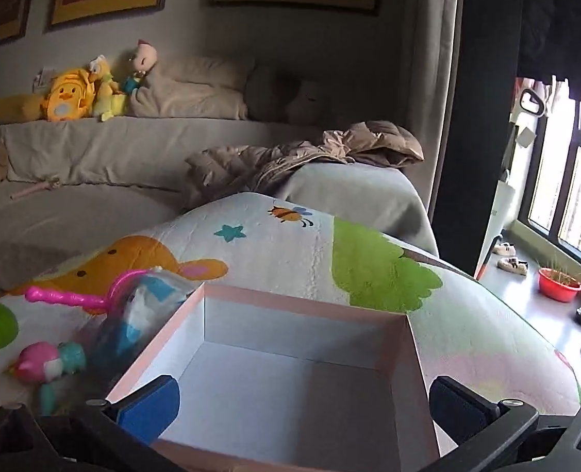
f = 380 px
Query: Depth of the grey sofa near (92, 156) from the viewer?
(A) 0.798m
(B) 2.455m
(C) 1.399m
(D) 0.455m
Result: C
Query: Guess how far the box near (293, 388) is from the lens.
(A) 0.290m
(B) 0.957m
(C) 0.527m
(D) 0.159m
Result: A
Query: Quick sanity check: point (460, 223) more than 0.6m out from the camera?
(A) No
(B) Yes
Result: B
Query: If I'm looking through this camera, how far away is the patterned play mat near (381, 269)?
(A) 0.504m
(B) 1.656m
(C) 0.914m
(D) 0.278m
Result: A
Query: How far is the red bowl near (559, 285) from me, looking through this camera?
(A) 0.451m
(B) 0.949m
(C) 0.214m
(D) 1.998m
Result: D
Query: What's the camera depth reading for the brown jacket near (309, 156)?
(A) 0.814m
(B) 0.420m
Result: A
